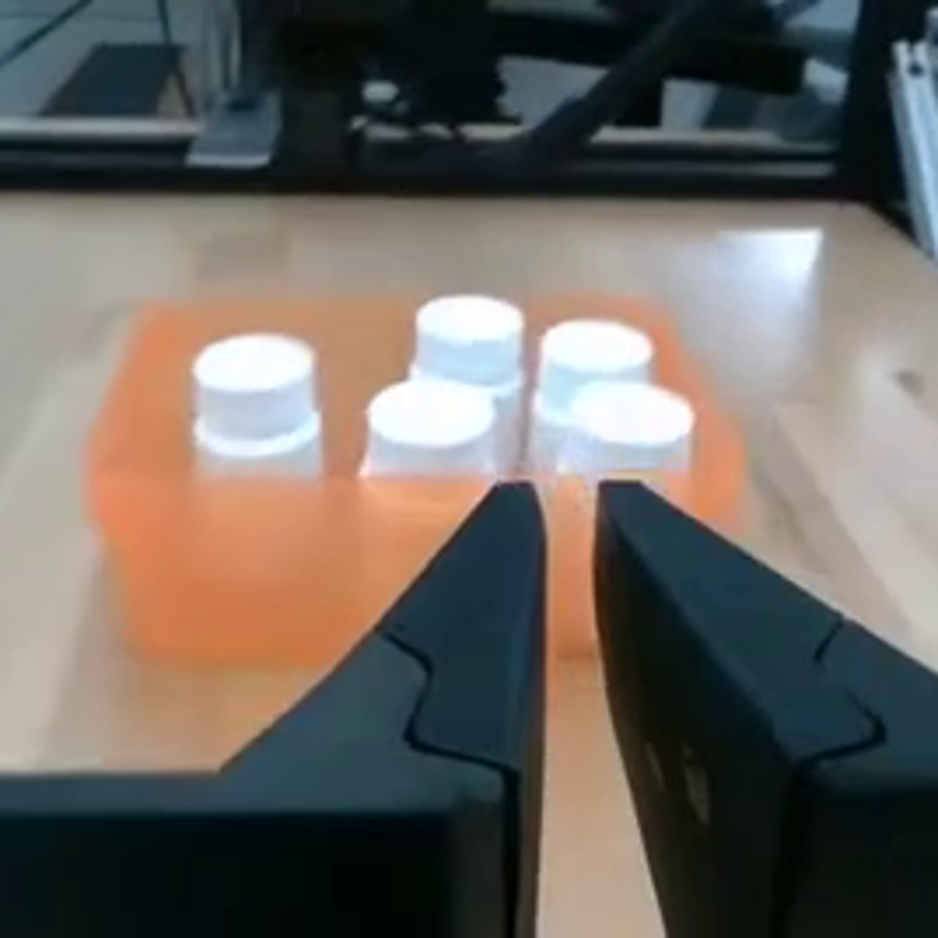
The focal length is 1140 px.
Let's figure out how wide the white bottle cap at column 432, row 418 is. [mm]
It measures about 34 mm.
The white bottle cap at column 432, row 418 is how far from the camera, in mm?
316 mm from the camera.
